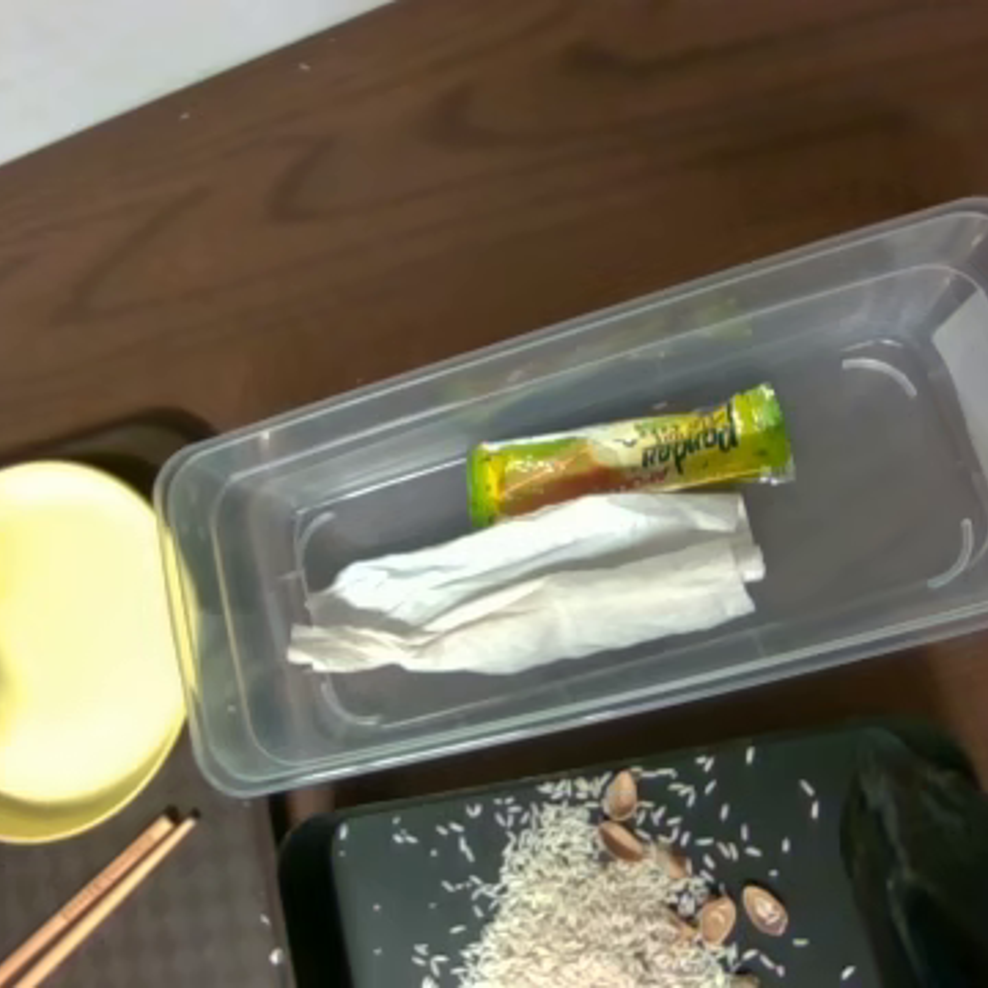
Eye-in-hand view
Operator: Would rotating the camera to the right push the yellow-green wrapper further from the centre of view?
Options: no | yes
Robot: no
Operator: Which side edge of the image, right or left, would the yellow-green wrapper reach if pushed sideways along the longest route out?
Options: right | left
Robot: left
